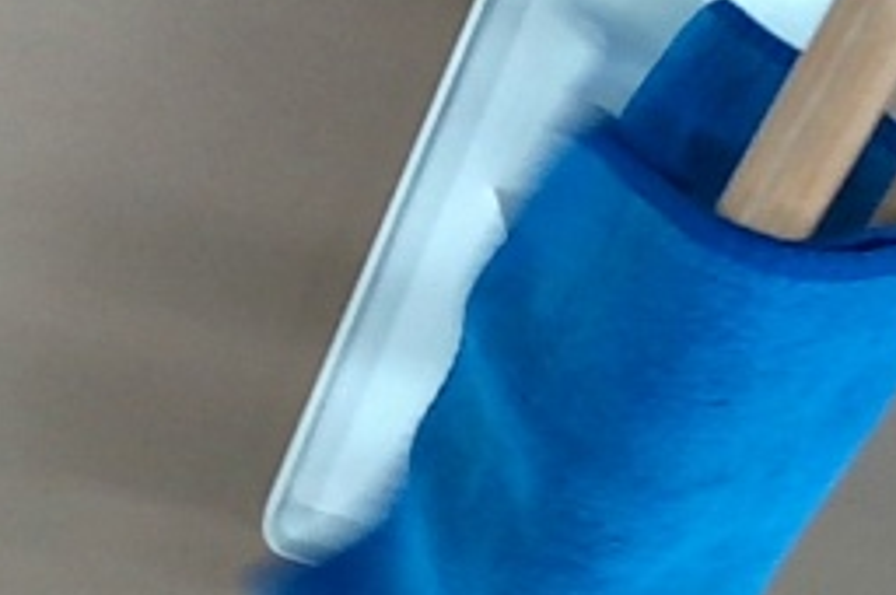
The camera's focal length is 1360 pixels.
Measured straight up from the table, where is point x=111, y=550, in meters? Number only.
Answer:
0.000
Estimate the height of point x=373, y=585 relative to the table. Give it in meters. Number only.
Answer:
0.093
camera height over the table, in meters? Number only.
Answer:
0.338
